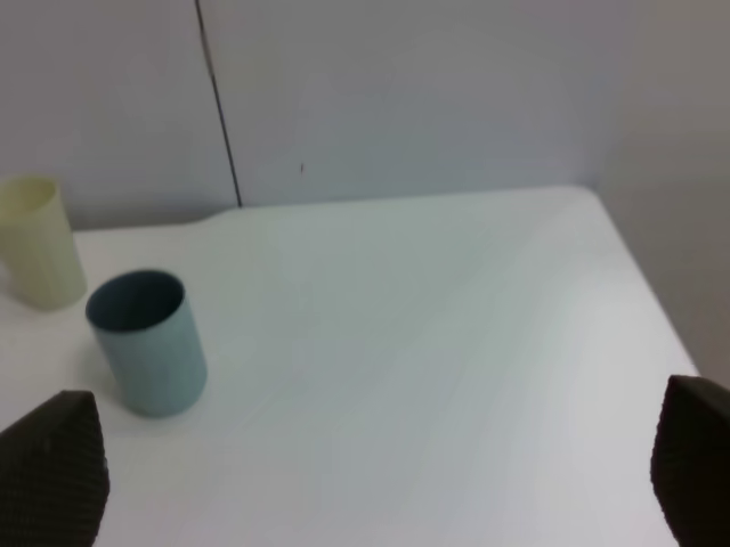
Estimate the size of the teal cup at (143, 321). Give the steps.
Real size ≈ 11.4 cm
Edges: (122, 274), (184, 410)
Apparent size = √((184 - 122)² + (410 - 274)²) = 149 px
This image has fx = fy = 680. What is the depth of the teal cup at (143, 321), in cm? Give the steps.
Depth = focal length × real size / apparent size = 680 × 11.4 / 149 = 52.0 cm
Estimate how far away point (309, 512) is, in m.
0.461
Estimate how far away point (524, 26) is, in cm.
62.0
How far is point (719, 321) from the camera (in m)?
0.873
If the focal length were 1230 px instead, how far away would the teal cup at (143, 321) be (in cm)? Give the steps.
Depth = focal length × real size / apparent size = 1230 × 11.4 / 149 = 94.1 cm
